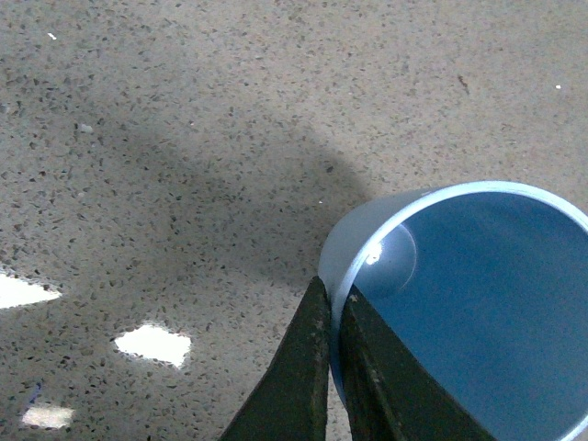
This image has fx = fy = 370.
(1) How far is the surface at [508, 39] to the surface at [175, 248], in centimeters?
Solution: About 28.9 cm.
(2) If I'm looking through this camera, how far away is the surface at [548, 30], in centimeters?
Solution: About 30.5 cm.
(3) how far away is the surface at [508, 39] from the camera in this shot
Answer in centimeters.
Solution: The camera is 27.8 cm from the surface at [508, 39].
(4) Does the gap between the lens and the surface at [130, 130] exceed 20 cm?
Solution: No
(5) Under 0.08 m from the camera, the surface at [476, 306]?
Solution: No
